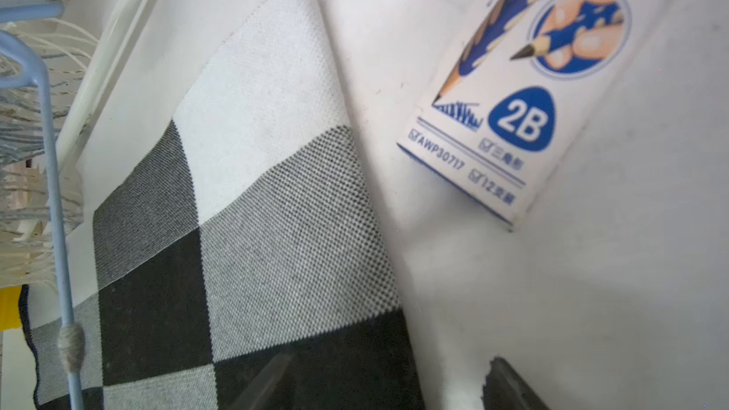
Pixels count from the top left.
Input: How far laterally do the gripper fingers have to travel to be aligned with the pencil box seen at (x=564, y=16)?
Output: 5 cm right
Input: I'd like the distance from the camera to the pencil box.
Output: 8 cm
Input: Which vertical way does the arm shift, in its camera's picture, to aim straight at the pencil box?
Output: up
